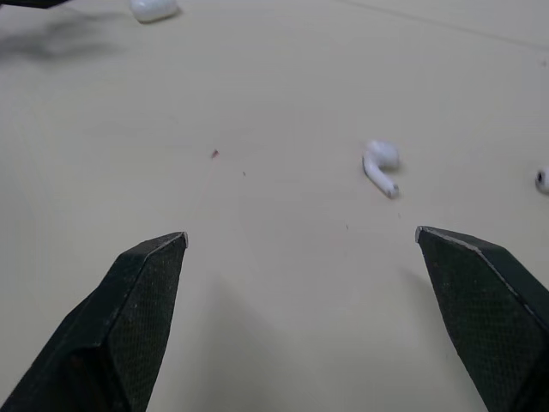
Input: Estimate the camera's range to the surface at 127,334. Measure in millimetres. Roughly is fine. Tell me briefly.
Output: About 62 millimetres from the camera.
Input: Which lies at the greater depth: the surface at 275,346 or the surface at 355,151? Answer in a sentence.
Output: It's the surface at 355,151.
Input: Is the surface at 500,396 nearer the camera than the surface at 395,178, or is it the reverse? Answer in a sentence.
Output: The closer one is the surface at 500,396.
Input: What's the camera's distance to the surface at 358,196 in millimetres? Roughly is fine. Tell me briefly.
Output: Looks like 163 millimetres.
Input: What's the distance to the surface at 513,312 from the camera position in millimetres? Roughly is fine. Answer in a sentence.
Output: It's 62 millimetres away.
